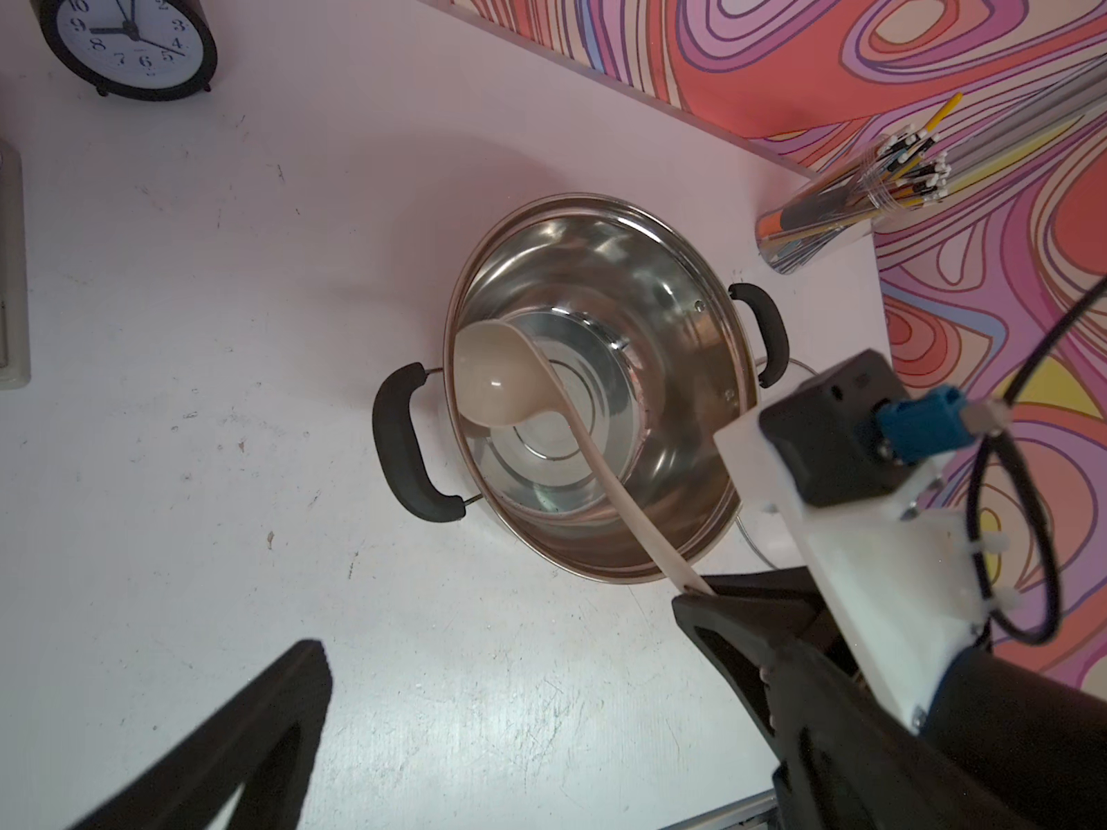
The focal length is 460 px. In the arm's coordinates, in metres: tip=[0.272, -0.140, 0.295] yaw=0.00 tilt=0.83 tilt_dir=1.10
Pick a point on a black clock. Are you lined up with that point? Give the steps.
Black clock: at (130, 42)
Spot straight below the gripper: (380, 573)
Error right in the image: about -0.182 m
Error up in the image: about 0.312 m
Image right, in the arm's axes = (cos(yaw), sin(yaw)) = (cos(0.00), sin(0.00)) = (1.000, 0.000)
Image up, in the arm's axes = (-sin(yaw), cos(yaw)) = (0.000, 1.000)
Move = error right * image right + error up * image up = -0.182 * (1.000, 0.000) + 0.312 * (0.000, 1.000) = (-0.182, 0.312) m
Target = tip + move = (0.272, -0.140) + (-0.182, 0.312) = (0.090, 0.172) m
Distance to move = sqrt((-0.182)^2 + 0.312^2) = 0.361 m
Lined up (within 0.02 m)? 0.361 >= 0.02, so no
